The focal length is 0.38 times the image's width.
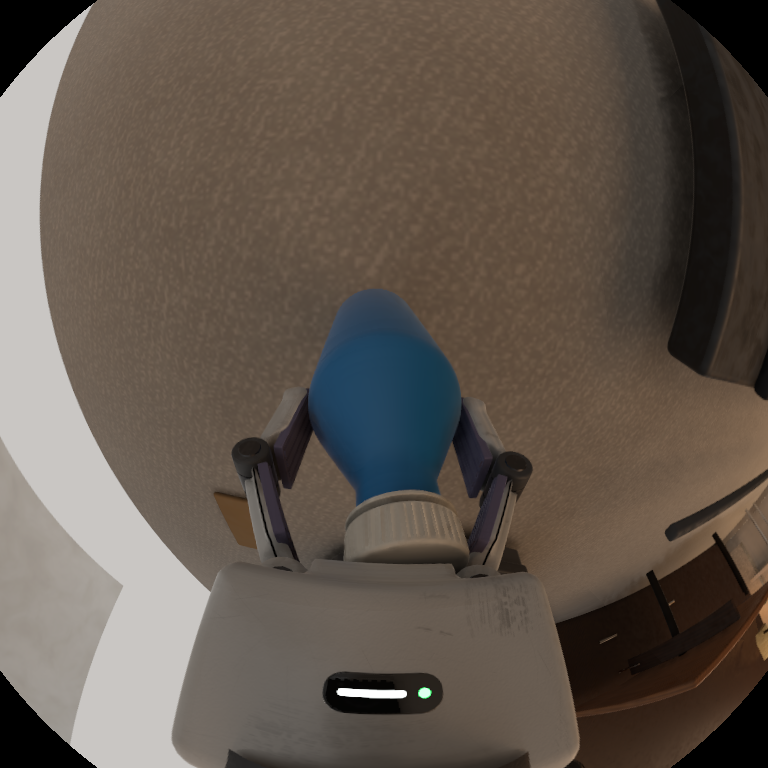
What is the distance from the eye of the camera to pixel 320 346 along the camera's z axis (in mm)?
345

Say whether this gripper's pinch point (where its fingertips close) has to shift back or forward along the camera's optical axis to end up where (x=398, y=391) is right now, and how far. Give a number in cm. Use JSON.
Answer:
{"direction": "back", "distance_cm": 3.7}

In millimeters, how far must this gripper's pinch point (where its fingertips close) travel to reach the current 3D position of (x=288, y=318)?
244

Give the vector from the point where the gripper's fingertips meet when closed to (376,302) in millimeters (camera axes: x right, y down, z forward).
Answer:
(-5, -70, 42)

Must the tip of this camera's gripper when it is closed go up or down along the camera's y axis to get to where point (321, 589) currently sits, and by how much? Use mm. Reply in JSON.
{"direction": "down", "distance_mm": 20}

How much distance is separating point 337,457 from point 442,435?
38mm

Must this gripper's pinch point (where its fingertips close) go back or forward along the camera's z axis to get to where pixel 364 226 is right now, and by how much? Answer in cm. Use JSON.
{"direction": "forward", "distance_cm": 14.1}

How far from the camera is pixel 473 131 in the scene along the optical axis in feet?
0.71

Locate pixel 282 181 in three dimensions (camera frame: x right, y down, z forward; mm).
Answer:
(-111, -222, 249)

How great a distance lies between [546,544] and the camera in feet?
1.93

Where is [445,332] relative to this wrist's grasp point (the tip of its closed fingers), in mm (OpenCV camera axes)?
(73, -80, 198)

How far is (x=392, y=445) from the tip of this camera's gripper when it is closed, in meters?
0.05

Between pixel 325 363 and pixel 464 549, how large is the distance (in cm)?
8.7

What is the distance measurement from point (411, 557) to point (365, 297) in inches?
6.90

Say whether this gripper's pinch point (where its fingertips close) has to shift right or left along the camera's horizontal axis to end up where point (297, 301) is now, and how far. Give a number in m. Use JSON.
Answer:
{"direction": "left", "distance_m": 0.101}

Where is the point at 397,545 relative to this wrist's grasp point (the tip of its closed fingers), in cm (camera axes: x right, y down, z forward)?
(0.3, 1.5, -8.1)

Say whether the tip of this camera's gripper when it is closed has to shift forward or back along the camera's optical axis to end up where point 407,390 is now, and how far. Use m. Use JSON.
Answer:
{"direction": "back", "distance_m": 0.036}

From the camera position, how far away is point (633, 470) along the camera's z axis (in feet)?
1.53

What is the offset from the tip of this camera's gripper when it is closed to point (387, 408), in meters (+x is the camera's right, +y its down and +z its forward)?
(0.001, -0.011, -0.041)

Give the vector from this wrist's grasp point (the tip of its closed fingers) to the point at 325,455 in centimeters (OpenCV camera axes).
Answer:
(-9.0, 9.1, 29.5)
